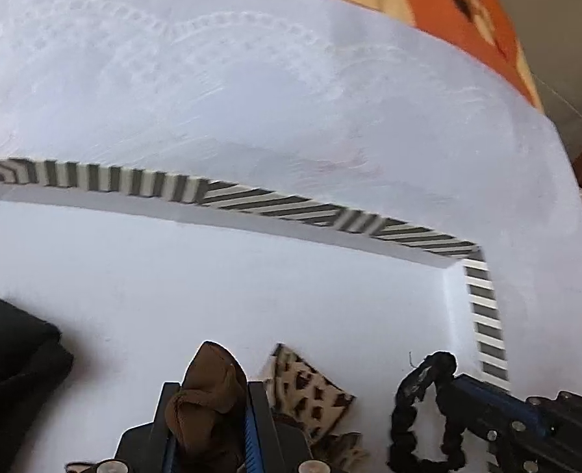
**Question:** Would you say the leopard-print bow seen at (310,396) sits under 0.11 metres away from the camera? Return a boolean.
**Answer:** False

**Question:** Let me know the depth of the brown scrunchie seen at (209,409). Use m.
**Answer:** 0.092 metres.

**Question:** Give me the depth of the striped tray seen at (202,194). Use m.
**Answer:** 0.185 metres.

